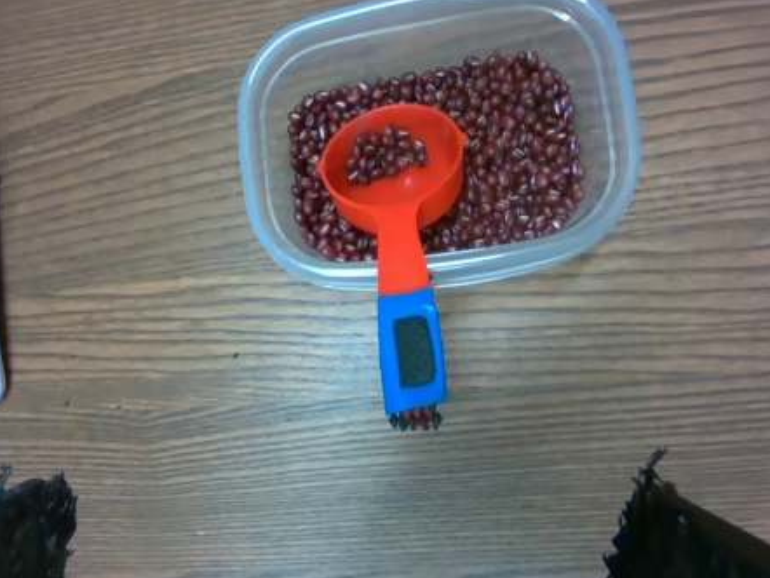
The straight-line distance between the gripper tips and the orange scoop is 15.9 centimeters.
